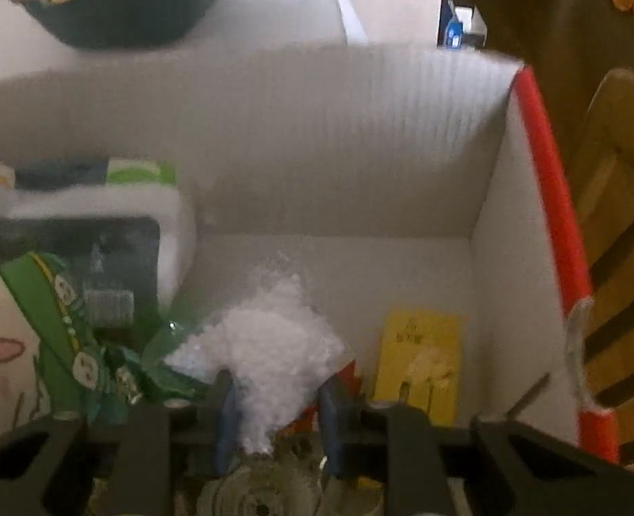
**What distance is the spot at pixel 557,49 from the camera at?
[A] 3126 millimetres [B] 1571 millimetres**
[B]

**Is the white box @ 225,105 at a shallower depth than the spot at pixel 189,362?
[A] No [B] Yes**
[A]

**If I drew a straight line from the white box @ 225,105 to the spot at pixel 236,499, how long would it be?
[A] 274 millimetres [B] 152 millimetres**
[B]

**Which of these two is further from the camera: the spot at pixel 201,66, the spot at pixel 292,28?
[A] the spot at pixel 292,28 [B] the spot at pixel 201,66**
[A]

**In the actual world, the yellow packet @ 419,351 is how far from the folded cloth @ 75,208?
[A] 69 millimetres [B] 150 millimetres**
[B]

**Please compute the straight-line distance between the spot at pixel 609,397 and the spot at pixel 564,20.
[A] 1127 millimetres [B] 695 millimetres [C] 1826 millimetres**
[C]

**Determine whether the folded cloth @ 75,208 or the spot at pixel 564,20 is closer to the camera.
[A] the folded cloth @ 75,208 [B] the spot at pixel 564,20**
[A]

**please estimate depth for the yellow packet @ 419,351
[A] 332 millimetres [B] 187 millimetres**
[B]

